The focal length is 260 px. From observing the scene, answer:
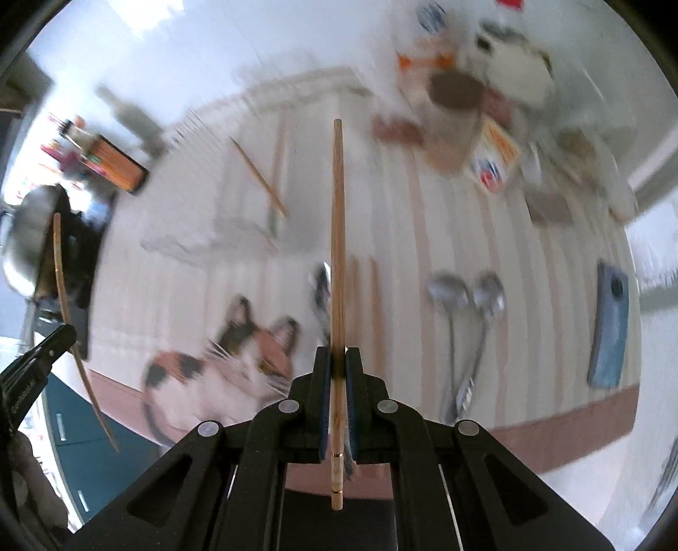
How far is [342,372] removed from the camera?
11.9 centimetres

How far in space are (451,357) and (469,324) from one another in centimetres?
3.9

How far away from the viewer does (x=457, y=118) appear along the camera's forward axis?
192 millimetres

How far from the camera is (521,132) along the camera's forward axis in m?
0.189

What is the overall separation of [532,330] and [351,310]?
0.671 feet

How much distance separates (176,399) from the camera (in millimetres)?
294

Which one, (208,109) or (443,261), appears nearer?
(443,261)

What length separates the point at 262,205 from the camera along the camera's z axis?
0.326 metres

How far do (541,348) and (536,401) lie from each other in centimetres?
6.0

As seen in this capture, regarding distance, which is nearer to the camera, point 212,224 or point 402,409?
point 402,409

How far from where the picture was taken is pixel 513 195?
259mm

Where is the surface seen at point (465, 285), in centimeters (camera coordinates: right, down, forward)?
(13.5, -0.3, 25.2)

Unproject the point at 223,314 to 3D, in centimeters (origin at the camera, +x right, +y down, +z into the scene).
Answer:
(-14.3, 3.2, 30.4)

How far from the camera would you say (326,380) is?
9.5 centimetres

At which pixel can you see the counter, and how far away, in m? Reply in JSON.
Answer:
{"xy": [551, 331], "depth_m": 0.219}

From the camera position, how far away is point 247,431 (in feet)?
0.219

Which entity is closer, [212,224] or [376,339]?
[376,339]

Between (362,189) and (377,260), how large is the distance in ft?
0.304
